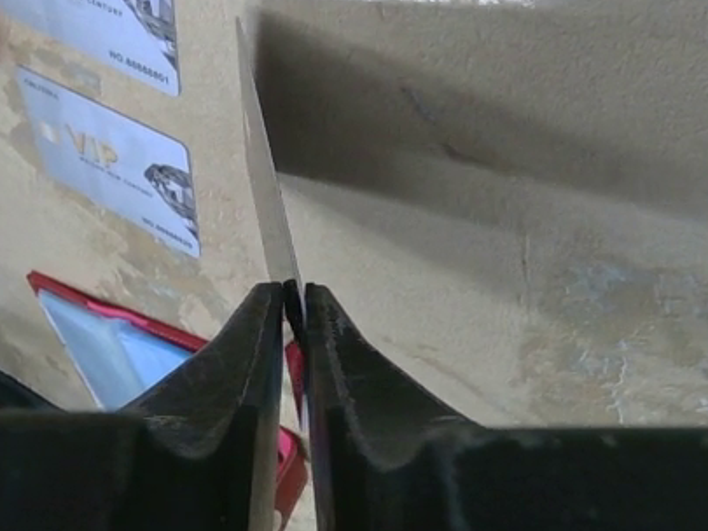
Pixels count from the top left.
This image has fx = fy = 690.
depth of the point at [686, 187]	13.5cm.
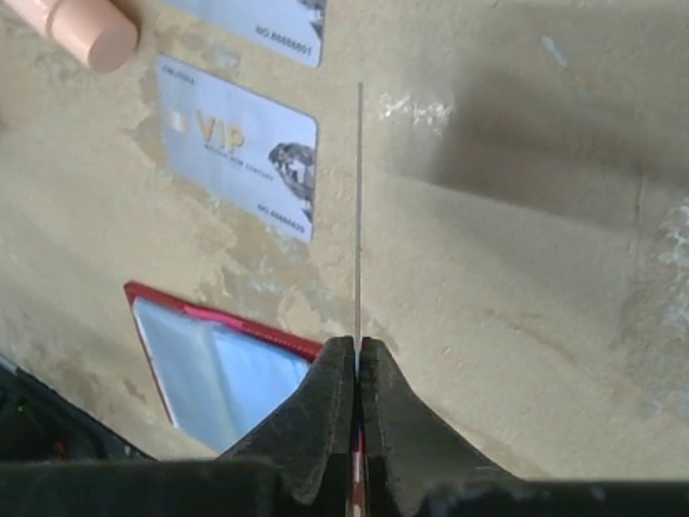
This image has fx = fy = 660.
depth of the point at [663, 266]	17.2cm.
